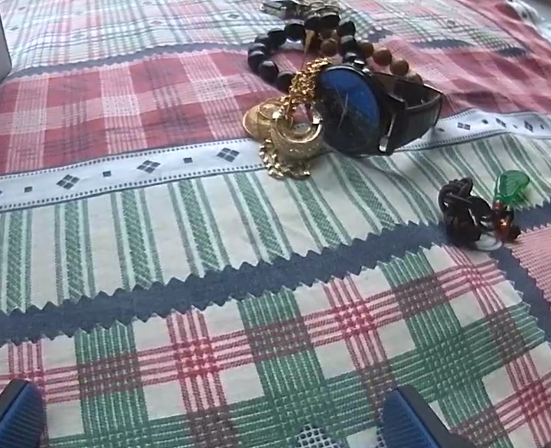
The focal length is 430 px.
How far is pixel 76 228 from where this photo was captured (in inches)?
5.54

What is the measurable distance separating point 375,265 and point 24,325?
0.12 metres

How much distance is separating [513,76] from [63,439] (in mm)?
359

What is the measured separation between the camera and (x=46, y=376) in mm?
103

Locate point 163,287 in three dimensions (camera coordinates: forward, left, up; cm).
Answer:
(12.9, 3.5, -1.9)

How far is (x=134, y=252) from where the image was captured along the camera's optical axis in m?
0.14

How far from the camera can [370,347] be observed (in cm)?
12.4

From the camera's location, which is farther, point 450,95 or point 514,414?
point 450,95

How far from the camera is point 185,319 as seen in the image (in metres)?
0.12

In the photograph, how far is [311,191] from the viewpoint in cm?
16.7

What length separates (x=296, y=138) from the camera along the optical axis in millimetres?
174

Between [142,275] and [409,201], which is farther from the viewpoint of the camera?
[409,201]

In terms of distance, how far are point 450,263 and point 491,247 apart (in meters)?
0.03

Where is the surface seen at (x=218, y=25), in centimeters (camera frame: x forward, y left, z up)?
(26.8, 3.4, 13.5)

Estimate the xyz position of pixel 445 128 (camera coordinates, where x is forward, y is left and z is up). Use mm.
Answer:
(211, -90, 51)

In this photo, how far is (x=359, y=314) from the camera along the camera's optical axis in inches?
5.14

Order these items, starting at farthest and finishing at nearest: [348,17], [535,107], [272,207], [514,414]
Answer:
[348,17]
[535,107]
[272,207]
[514,414]

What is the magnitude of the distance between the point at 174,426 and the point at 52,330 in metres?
0.05

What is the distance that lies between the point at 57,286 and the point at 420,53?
25.8cm

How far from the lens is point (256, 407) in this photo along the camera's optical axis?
0.11 m

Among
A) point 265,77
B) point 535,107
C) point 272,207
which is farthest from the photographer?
point 535,107

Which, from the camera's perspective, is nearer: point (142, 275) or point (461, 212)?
point (142, 275)

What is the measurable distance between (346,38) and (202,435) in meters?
0.21
